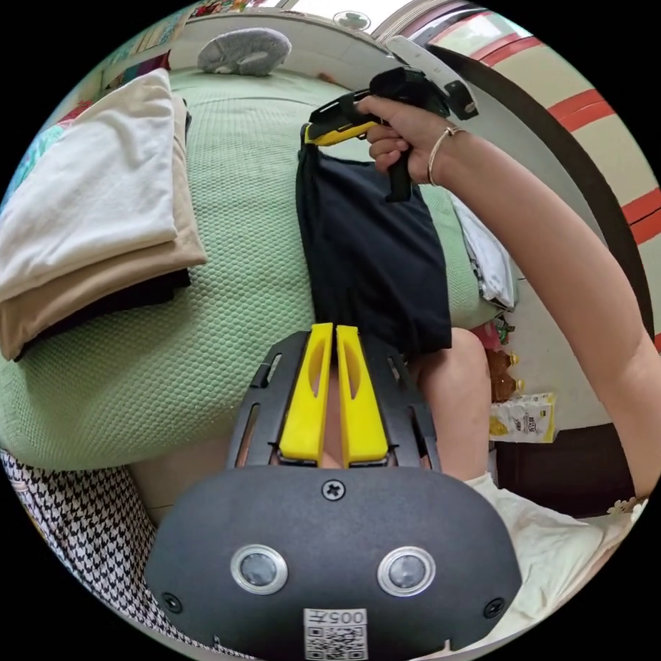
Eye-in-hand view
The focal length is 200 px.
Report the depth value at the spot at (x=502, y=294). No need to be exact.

Approx. 551 millimeters.

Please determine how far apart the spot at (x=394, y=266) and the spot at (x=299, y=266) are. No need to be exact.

Approx. 171 millimeters.

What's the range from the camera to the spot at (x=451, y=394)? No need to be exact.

Approx. 359 millimeters.

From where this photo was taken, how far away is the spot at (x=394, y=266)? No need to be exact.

Approx. 338 millimeters.

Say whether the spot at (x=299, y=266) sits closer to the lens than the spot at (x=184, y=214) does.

No.

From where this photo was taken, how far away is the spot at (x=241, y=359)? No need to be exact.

Approx. 233 millimeters.

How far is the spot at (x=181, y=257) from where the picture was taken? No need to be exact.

Approx. 172 millimeters.

